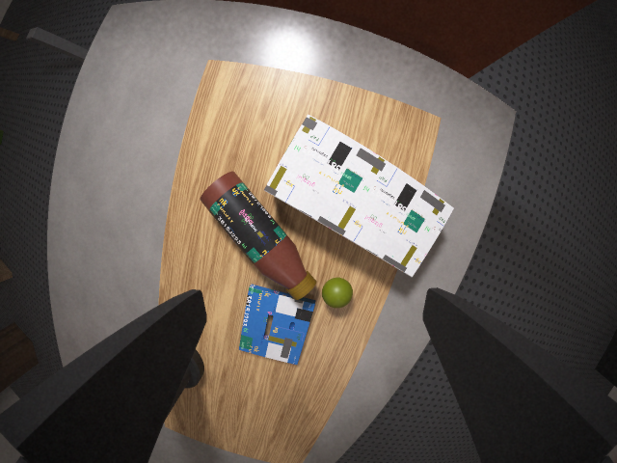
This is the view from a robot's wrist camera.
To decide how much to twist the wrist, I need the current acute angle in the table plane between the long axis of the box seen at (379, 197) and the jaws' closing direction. Approximately 31 degrees
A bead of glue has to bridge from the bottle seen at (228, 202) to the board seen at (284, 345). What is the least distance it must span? Approximately 1cm
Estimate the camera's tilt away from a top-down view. Approximately 11 degrees
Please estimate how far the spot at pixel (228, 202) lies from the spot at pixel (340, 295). Approximately 14cm
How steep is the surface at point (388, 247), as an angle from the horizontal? Approximately 0 degrees
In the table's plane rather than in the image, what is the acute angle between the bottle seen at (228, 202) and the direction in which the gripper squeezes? Approximately 51 degrees
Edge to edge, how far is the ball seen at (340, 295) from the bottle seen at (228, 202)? Approximately 1cm
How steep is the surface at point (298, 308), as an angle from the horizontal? Approximately 0 degrees
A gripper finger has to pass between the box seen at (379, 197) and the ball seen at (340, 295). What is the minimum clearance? Approximately 4cm
